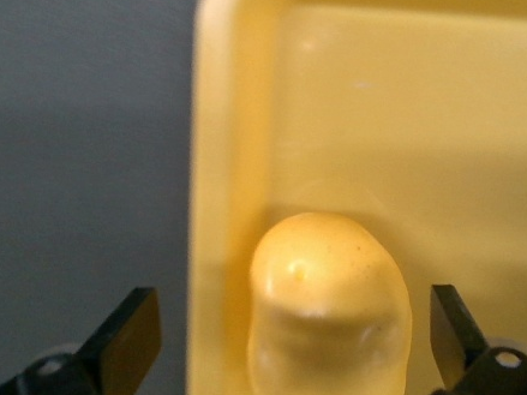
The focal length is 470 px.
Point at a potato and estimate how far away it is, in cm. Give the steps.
Position in the image: (329, 310)
Edge pixels: (251, 318), (412, 318)
Size in pixels = 412 − 251 = 161 px
True size ≈ 6.3 cm
Depth = focal length × true size / size in pixels = 470 × 6.3 / 161 = 18.4 cm
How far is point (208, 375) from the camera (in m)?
0.199
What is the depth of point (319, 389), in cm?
17.3
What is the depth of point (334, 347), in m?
0.170
